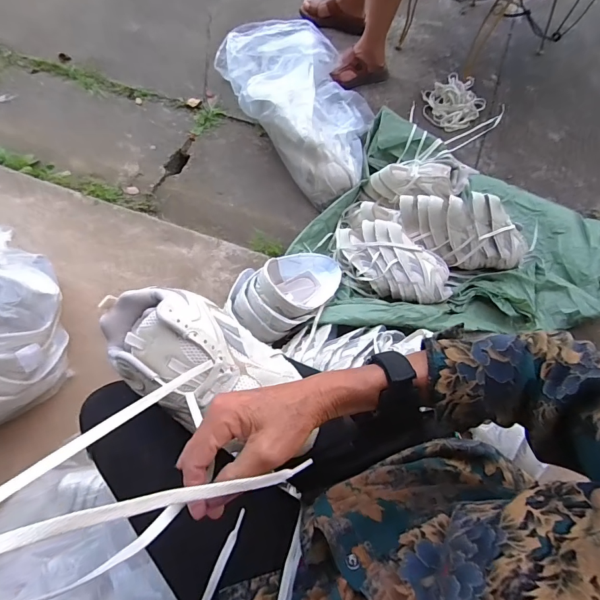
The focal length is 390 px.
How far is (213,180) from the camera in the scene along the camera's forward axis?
1106 mm

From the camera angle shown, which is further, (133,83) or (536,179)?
(133,83)

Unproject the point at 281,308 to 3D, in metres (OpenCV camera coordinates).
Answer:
(-0.036, 0.016, 0.787)

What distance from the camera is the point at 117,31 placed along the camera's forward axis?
134.8 cm

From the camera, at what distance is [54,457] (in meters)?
0.239

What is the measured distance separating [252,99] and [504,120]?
0.666 meters

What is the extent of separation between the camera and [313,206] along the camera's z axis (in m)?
1.027

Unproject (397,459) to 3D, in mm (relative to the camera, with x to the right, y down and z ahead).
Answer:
(103, 168, 404)

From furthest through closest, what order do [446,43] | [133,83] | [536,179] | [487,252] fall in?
[133,83] → [446,43] → [536,179] → [487,252]

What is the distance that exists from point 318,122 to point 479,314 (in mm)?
636

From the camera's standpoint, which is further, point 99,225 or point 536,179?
point 99,225

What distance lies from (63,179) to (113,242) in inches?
11.14

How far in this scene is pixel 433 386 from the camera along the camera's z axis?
30.1 centimetres

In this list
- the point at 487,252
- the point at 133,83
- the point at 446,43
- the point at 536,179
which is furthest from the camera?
the point at 133,83

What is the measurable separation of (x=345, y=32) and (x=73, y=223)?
1.042 meters

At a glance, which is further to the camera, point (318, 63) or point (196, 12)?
point (196, 12)

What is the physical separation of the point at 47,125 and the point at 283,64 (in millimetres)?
738

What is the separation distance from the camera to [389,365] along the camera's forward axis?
0.304 m

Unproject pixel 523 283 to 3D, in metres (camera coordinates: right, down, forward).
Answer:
(0.478, -0.035, 0.796)

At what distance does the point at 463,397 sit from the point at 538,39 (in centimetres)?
119.3

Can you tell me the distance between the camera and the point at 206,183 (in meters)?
1.101

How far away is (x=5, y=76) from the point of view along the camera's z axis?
1310 millimetres

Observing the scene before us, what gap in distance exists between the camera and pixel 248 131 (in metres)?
1.153
